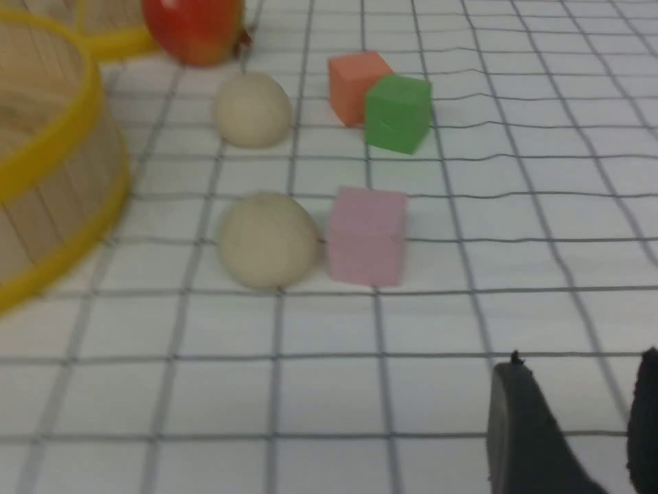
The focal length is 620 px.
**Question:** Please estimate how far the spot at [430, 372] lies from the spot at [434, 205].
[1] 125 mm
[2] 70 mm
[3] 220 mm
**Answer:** 1

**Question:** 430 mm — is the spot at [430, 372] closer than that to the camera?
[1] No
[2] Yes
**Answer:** 2

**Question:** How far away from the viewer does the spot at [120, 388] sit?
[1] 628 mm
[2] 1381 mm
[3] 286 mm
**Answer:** 3

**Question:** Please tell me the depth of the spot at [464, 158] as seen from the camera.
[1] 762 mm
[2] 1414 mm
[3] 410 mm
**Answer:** 3

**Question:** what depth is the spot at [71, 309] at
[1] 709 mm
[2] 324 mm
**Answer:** 2

